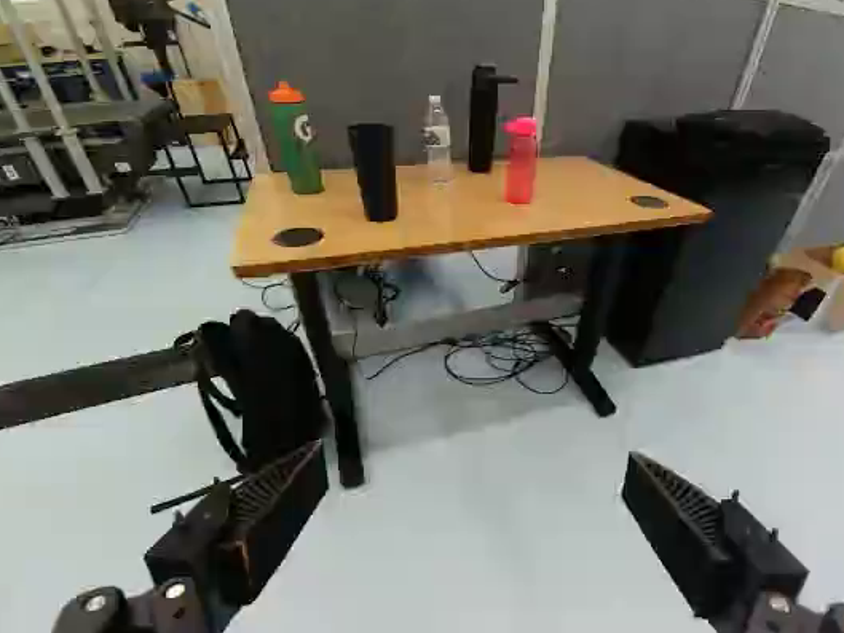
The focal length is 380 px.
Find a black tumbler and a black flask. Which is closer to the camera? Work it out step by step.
Black tumbler: pixel (377, 171), depth ~ 80.0 cm
Black flask: pixel (487, 117), depth ~ 106.9 cm
Depths: 80.0 < 106.9
Answer: black tumbler
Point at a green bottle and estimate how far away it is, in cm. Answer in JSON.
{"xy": [295, 139], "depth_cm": 88.4}
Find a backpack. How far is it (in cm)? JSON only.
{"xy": [267, 388], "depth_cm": 107.4}
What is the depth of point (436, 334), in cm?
159.1
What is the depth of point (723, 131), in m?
1.105
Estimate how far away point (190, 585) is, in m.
0.101
